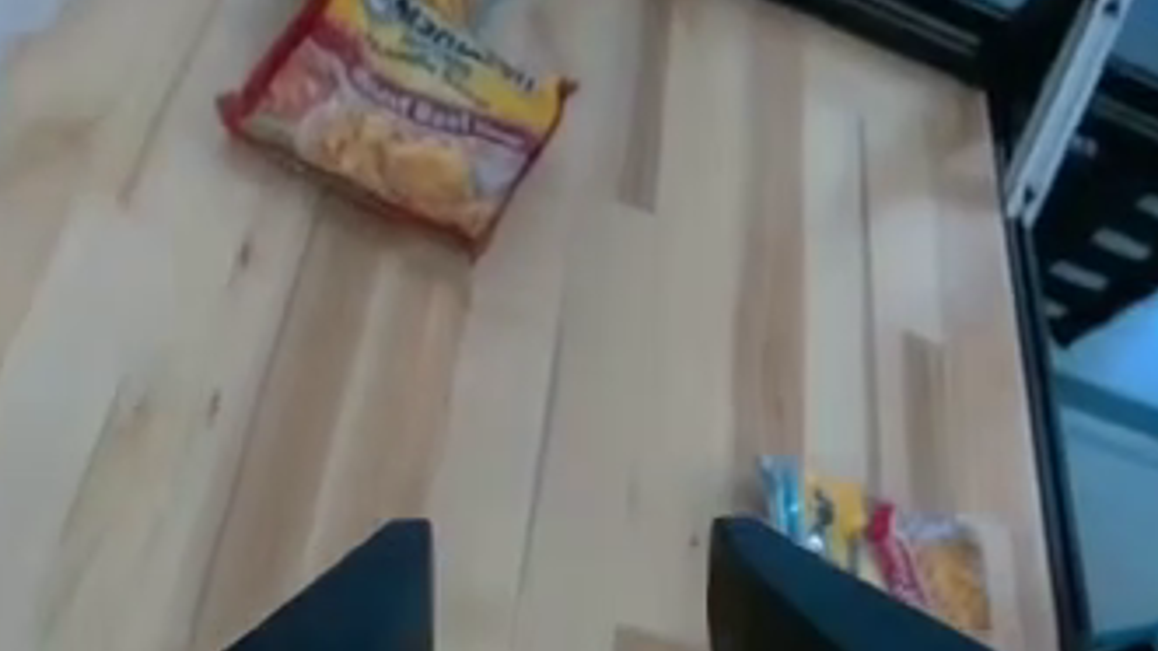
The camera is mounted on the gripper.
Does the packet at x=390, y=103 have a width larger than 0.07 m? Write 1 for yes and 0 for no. 1
